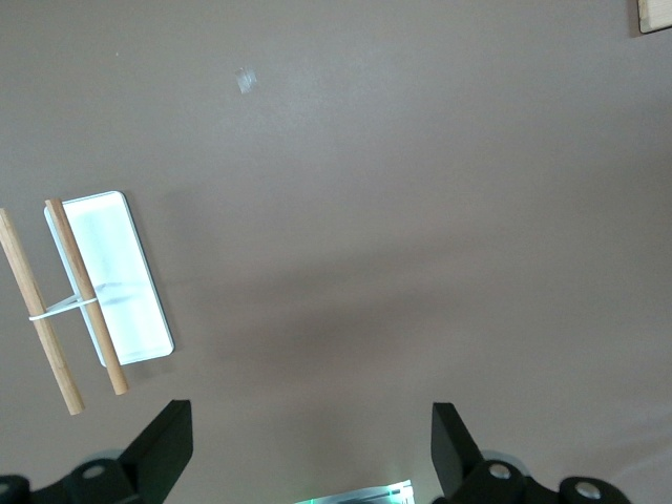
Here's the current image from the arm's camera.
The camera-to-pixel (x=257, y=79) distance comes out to 0.52 metres.
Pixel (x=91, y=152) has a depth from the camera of 0.53 metres.
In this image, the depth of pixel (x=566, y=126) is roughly 0.55 metres.
